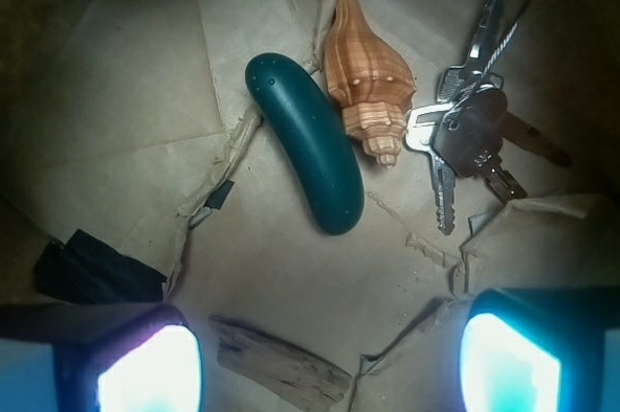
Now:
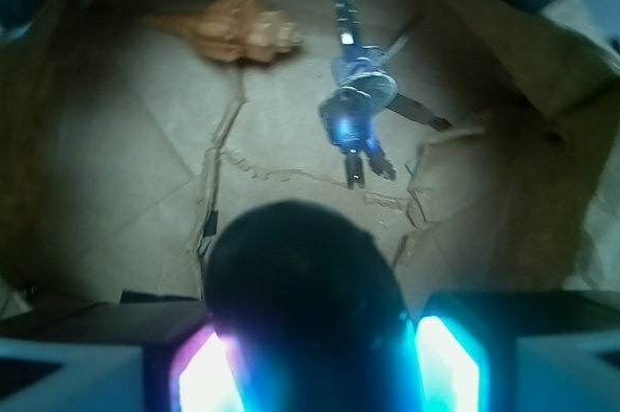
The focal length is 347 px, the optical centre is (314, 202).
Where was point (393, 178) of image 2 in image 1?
[449, 228]
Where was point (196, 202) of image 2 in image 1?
[213, 161]
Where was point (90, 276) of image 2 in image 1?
[46, 197]
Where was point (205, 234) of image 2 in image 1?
[207, 204]
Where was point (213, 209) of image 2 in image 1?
[229, 178]
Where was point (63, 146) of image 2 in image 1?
[83, 30]
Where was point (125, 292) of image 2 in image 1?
[79, 231]
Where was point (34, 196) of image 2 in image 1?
[22, 72]
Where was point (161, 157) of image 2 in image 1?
[194, 91]
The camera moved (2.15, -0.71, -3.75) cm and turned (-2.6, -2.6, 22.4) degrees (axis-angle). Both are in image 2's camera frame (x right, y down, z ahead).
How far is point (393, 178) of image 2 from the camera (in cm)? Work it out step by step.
In image 1: (449, 228)
Lens distortion: small
Corrected for the turn = (449, 228) rotated by (2.6, 2.6, -22.4) degrees = (464, 155)
Disparity in x = 464 - 393 = 71 px
Pixels from centre = 464 - 314 = 150 px
Depth = (focal length × move right - pixels from centre × move ahead) / disparity = (347 × 2.15 - 150 × (-3.75)) / 71 = (746.05 - (-562.5)) / 71 = 1308.55 / 71 = 18.4 cm
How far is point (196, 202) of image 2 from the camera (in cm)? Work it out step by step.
In image 1: (213, 161)
Lens distortion: small
Corrected for the turn = (213, 161) rotated by (2.6, 2.6, -22.4) degrees = (218, 184)
Disparity in x = 218 - 196 = 22 px
Pixels from centre = 218 - 314 = -96 px
Depth = (focal length × move right - pixels from centre × move ahead) / disparity = (347 × 2.15 - (-96) × (-3.75)) / 22 = (746.05 - 360) / 22 = 386.05 / 22 = 17.5 cm
